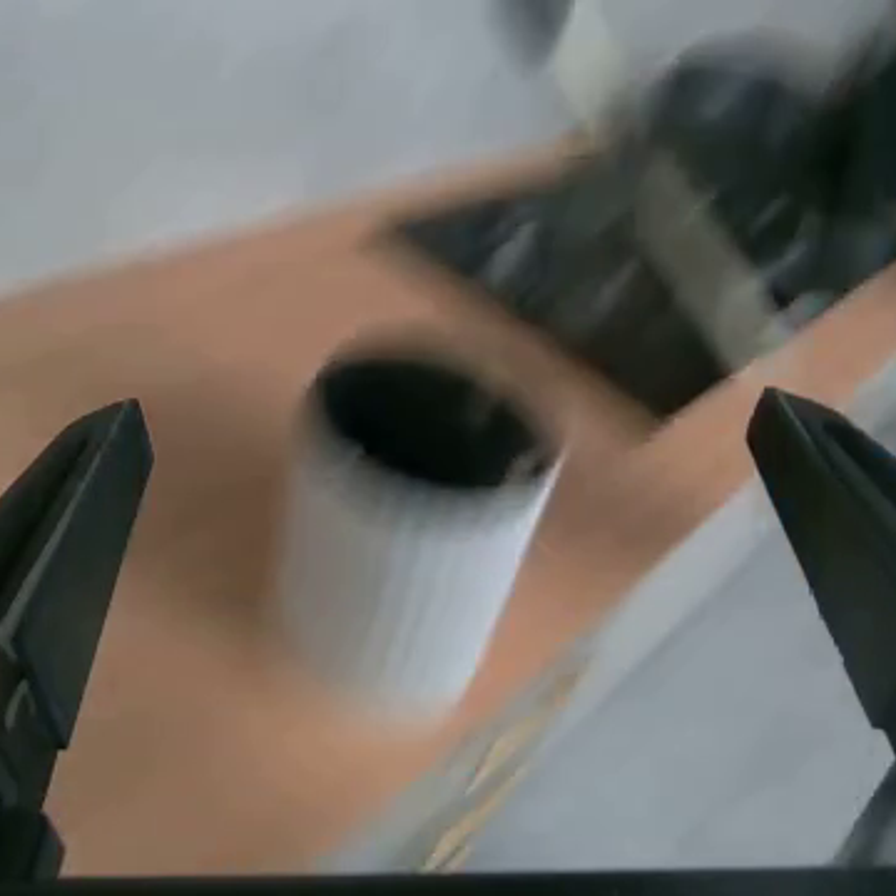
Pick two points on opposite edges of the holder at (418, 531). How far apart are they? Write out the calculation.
True size ~ 13.4 cm
Edges: (289, 478), (517, 573)
Size in pixels = sqrt((517 - 289)**2 + (573 - 478)**2) = 247 px
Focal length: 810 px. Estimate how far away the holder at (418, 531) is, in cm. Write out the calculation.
Depth = focal length * true size / size in pixels = 810 * 13.4 / 247 = 43.9 cm
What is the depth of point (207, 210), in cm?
92.2
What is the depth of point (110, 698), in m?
0.511
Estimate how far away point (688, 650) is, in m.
1.585
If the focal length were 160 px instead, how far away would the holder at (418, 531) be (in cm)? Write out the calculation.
Depth = focal length * true size / size in pixels = 160 * 13.4 / 247 = 8.7 cm
